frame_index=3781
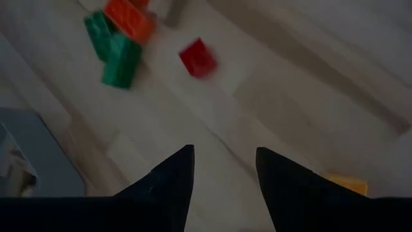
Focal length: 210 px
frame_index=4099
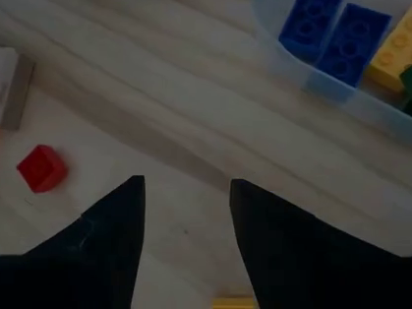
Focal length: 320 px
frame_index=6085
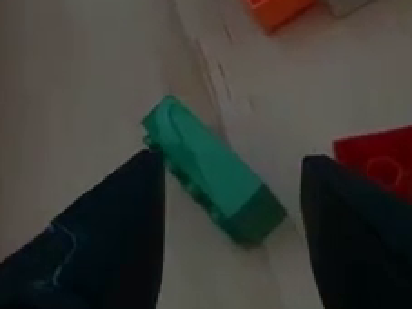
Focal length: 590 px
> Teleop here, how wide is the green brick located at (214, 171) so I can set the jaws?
about 2.5 cm
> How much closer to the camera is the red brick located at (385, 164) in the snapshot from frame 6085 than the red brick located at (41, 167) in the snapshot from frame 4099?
7.3 cm
